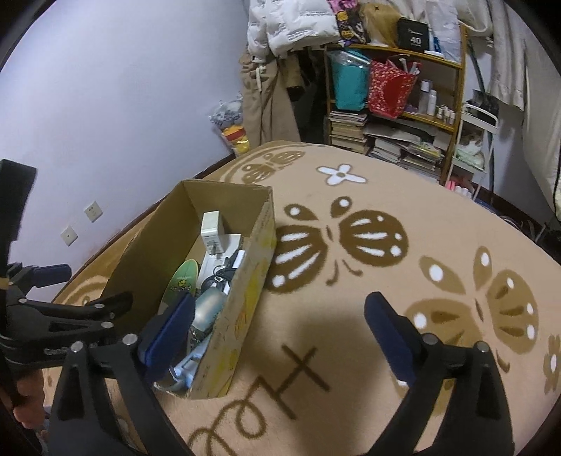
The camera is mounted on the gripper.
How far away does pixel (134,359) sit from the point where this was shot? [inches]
2.2

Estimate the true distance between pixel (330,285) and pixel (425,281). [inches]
5.5

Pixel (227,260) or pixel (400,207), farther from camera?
pixel (400,207)

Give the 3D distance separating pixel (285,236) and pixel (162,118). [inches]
41.0

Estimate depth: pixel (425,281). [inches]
9.8

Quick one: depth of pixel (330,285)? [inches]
10.8

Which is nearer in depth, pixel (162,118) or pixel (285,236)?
pixel (285,236)

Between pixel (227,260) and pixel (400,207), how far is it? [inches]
12.2

